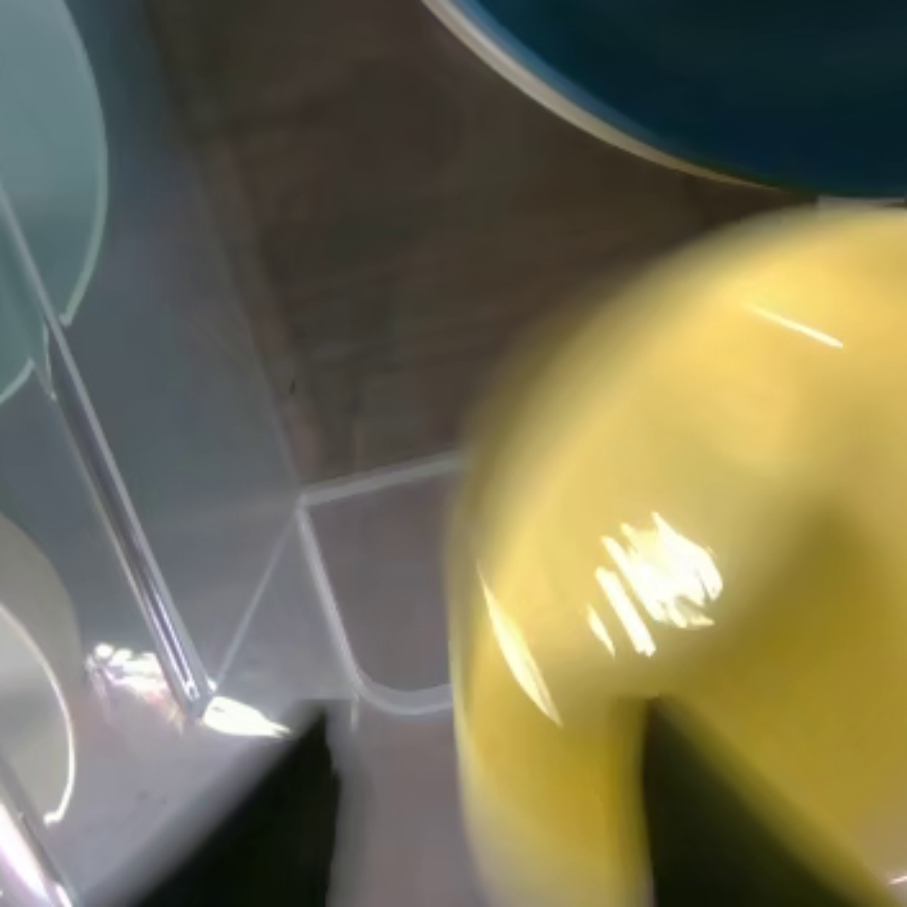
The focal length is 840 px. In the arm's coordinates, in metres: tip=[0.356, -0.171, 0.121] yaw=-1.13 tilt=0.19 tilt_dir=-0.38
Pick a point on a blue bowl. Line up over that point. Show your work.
Blue bowl: pixel (833, 88)
Where the gripper would land: (425, 415)
Offset right in the image ≈ 0.080 m
Offset up in the image ≈ 0.077 m
Image right, in the arm's axes = (cos(yaw), sin(yaw)) = (cos(-1.13), sin(-1.13)) = (0.427, -0.904)
Image up, in the arm's axes = (-sin(yaw), cos(yaw)) = (0.904, 0.427)
Move = offset right * image right + offset up * image up = 0.080 * (0.427, -0.904) + 0.077 * (0.904, 0.427) = (0.104, -0.039) m
New position = tip + move = (0.356, -0.171) + (0.104, -0.039) = (0.460, -0.210) m
Length of the move = sqrt(0.104^2 + (-0.039)^2) = 0.111 m
Lined up before moving (within 0.02 m)? 0.111 >= 0.02, so no
